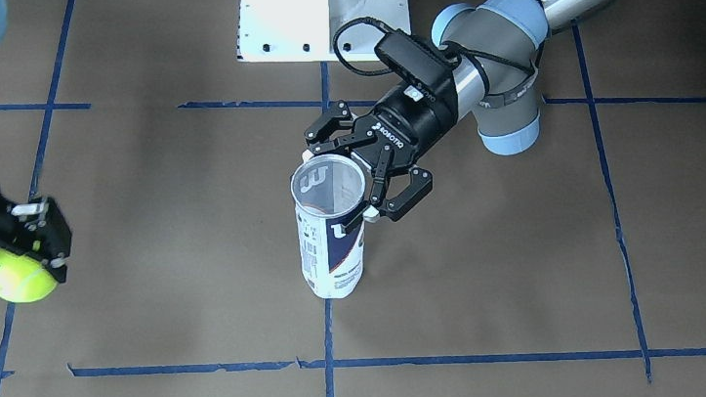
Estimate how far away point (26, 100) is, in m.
0.971
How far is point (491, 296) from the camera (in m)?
0.880
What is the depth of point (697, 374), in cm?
84.8
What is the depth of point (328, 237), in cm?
72.2
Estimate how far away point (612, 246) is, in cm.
91.9
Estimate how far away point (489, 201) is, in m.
0.935
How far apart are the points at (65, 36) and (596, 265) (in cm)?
84.9
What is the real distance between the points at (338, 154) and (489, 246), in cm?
29.2
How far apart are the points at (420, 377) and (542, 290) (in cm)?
20.3
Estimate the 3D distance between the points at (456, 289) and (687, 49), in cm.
57.4
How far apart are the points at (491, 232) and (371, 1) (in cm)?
42.9
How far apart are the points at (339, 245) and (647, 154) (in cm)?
52.1
